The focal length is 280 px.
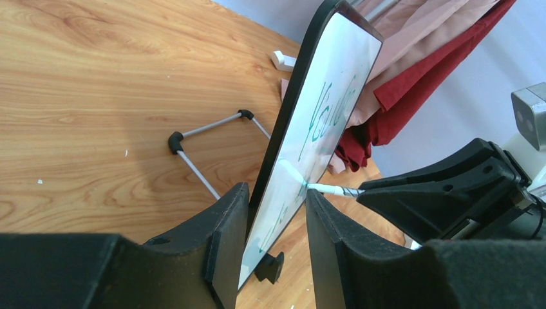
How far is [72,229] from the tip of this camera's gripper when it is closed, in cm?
13.7

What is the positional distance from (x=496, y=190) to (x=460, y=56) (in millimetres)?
306

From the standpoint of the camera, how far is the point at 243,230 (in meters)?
0.13

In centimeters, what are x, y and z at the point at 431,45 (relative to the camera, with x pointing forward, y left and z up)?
(42.1, -23.5, 17.1)

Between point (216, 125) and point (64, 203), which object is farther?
point (216, 125)

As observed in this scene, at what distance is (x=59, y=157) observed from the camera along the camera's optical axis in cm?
19.1

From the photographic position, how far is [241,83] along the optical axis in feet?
1.44

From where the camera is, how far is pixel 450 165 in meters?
0.26

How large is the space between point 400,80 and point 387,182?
9.17 inches

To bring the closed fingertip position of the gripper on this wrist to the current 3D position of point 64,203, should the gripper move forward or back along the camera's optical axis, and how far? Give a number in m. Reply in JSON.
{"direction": "forward", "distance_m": 0.031}

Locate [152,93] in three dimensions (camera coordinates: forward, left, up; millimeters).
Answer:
(287, 130, 66)

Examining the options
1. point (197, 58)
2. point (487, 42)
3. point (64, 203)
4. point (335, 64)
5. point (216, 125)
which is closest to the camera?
point (335, 64)

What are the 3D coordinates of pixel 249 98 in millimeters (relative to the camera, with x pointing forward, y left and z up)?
(434, 44, 92)

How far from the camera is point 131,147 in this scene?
238mm

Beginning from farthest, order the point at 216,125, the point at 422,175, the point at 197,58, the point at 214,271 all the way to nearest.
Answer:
the point at 197,58
the point at 216,125
the point at 422,175
the point at 214,271

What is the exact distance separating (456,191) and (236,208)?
20.7 centimetres

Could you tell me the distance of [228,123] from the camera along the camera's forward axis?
0.36m

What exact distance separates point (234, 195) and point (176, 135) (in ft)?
0.57

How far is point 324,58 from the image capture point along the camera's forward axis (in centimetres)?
13.0

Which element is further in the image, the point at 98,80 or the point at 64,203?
the point at 98,80

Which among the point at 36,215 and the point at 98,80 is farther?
the point at 98,80

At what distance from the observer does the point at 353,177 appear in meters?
0.60

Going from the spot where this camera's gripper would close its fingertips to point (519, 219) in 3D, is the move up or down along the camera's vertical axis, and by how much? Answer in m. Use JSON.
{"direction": "down", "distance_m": 0.033}

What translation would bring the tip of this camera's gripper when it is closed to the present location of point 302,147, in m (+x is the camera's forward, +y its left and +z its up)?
(0.021, -0.016, 0.025)

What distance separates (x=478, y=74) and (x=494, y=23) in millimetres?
341

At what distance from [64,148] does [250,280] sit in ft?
0.61

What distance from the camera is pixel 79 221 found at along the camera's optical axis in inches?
7.14
